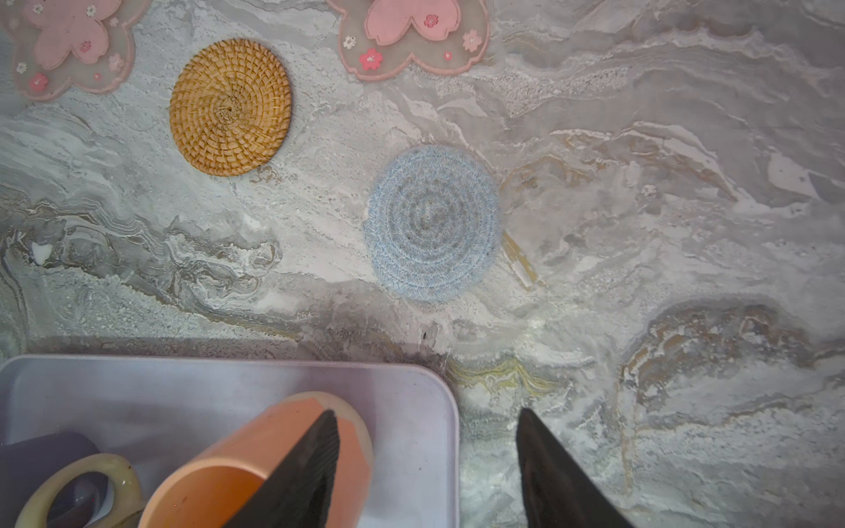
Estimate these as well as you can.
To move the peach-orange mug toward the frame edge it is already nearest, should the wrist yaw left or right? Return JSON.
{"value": "right"}
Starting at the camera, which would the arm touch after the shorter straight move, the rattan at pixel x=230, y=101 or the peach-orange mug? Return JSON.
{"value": "the peach-orange mug"}
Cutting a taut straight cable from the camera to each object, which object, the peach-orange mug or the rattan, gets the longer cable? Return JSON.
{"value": "the rattan"}
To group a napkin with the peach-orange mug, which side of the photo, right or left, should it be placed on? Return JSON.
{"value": "left"}
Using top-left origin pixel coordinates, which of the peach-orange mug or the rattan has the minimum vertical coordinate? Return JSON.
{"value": "the rattan"}
